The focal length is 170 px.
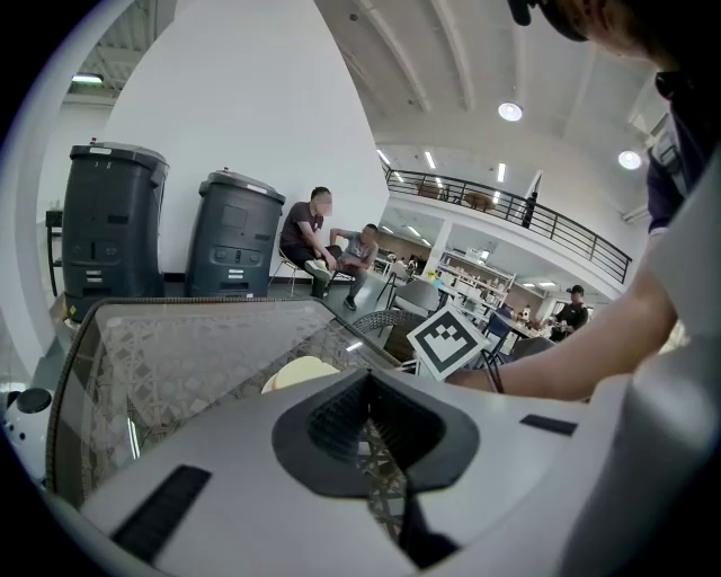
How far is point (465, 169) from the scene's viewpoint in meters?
5.194

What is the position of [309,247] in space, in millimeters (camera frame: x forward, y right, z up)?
(1682, -555, 417)

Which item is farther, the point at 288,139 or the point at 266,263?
the point at 288,139

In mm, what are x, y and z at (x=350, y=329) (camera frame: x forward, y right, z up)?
(497, -36, -125)

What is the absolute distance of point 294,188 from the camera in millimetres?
1769

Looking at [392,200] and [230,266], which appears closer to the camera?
[230,266]

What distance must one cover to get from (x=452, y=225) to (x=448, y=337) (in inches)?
208.88

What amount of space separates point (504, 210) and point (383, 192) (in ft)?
12.628

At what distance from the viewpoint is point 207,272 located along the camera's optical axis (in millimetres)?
861

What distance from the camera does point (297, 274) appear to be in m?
2.396

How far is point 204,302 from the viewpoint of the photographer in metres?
0.319

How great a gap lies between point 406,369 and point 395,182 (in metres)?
6.602

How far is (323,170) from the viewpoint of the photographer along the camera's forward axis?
6.317 feet

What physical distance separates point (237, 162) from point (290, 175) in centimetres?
59.9

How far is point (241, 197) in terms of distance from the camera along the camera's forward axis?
0.842 m

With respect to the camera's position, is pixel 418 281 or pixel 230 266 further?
pixel 418 281

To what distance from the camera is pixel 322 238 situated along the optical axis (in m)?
2.428

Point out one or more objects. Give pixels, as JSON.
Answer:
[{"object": "plate", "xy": [296, 373]}]
